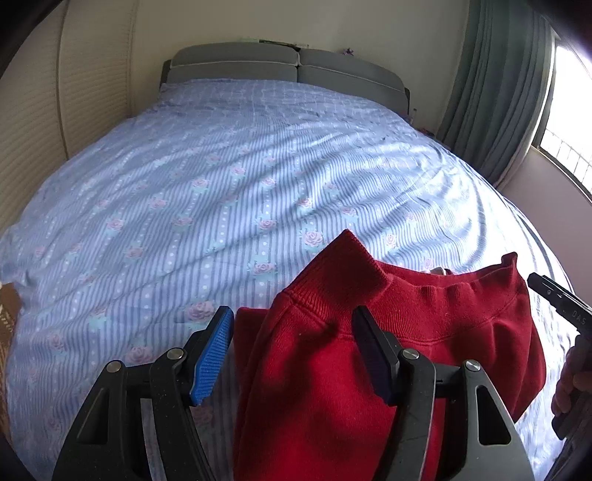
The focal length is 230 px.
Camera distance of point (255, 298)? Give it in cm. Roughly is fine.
19 cm
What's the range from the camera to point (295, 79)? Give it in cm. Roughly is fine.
119 cm
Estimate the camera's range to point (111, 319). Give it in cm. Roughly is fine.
15 cm
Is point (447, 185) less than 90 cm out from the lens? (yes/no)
Yes
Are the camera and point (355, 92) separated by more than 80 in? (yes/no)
No
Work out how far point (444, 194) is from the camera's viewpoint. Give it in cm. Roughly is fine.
43 cm
